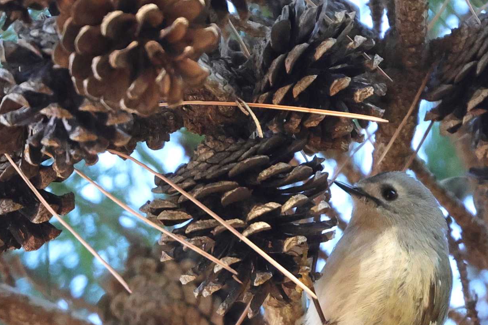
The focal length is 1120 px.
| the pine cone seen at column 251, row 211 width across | 4.2 centimetres |
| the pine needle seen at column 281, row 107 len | 5.2 centimetres |
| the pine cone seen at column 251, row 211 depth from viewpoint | 25.3 centimetres |
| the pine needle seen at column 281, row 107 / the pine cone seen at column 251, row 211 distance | 2.5 centimetres |
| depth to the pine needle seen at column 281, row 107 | 25.5 centimetres |
